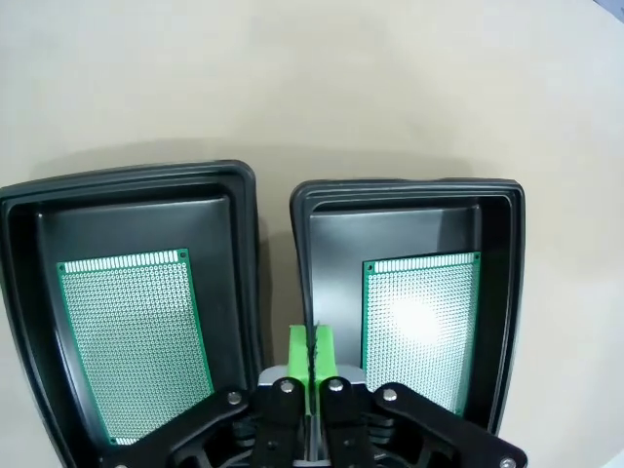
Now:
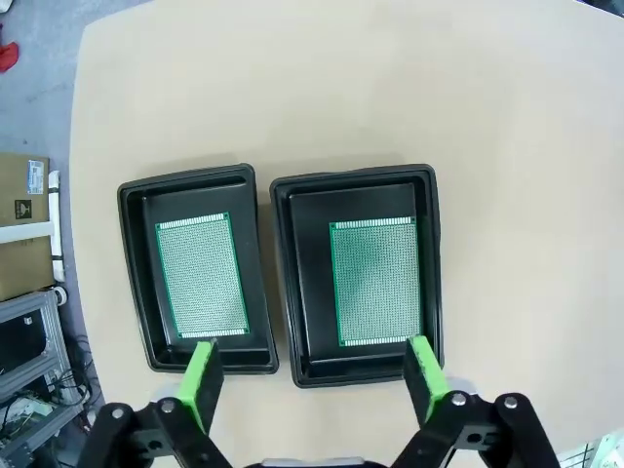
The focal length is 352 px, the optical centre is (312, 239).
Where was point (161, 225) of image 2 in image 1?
[67, 266]
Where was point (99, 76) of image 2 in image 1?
out of view
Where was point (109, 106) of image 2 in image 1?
[7, 59]
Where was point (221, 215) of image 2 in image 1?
[175, 255]
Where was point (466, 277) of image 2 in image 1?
[524, 337]
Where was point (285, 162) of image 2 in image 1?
[293, 165]
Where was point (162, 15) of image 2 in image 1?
out of view
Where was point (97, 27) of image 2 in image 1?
out of view
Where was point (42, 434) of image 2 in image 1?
out of view
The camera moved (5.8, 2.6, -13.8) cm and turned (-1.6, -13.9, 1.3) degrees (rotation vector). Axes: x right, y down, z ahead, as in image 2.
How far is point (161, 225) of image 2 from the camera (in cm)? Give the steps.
In image 1: (67, 266)
Lens distortion: too large to triangulate
Depth ≈ 32.6 cm
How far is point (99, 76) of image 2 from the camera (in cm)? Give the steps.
In image 1: out of view, so can't triangulate
Depth ≈ 31.8 cm
